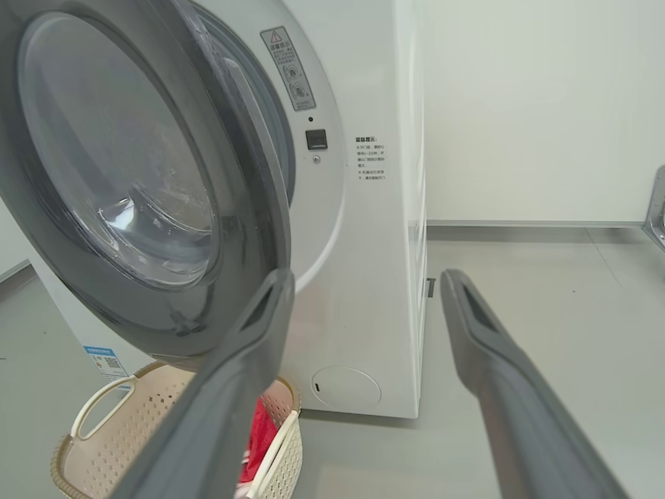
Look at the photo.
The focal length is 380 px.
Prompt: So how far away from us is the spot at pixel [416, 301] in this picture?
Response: 49.8 cm.

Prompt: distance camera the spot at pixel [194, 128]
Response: 25.8 cm.

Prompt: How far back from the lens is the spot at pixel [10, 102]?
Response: 42.1 cm.

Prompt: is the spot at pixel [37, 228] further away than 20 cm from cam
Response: Yep.

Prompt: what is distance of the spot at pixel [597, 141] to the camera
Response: 78.6 cm.

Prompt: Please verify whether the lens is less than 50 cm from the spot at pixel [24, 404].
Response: Nope.

